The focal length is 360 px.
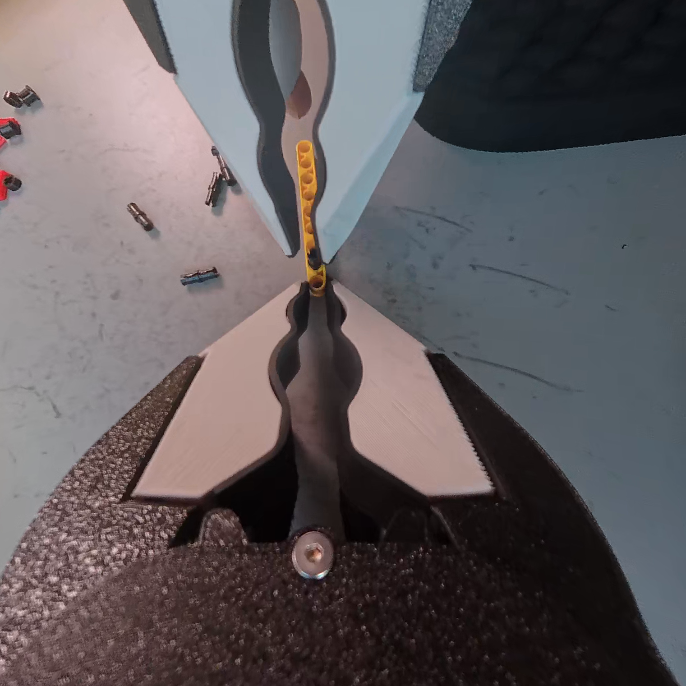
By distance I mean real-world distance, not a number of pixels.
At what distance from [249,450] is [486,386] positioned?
101 mm

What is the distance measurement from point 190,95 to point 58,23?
0.676 ft

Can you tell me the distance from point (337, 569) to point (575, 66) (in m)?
0.186

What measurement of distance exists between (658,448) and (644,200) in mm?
95

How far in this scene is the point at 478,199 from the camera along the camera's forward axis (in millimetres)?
155

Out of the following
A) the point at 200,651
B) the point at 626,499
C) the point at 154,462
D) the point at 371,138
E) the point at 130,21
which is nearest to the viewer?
the point at 200,651

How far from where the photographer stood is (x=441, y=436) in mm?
77

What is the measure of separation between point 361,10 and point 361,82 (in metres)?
0.013

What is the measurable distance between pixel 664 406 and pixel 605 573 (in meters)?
0.107

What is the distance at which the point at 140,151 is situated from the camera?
6.88 inches

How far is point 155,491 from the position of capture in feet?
0.209

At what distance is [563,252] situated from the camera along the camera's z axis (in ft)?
0.485

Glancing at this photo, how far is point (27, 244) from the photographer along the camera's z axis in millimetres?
171

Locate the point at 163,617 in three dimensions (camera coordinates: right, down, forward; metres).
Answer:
(-0.023, 0.034, 0.047)

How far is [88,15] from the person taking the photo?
194 mm

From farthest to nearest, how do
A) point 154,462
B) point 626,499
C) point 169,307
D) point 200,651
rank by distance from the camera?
point 169,307, point 626,499, point 154,462, point 200,651

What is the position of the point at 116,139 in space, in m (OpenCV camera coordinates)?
(-0.119, -0.107, 0.178)

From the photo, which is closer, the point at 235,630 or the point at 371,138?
the point at 235,630

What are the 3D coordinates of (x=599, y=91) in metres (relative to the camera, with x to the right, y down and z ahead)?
(0.096, -0.096, 0.138)

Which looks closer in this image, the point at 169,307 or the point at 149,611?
the point at 149,611

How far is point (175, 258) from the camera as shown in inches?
6.41

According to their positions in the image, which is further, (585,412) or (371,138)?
(585,412)

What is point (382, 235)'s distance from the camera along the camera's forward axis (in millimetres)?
156
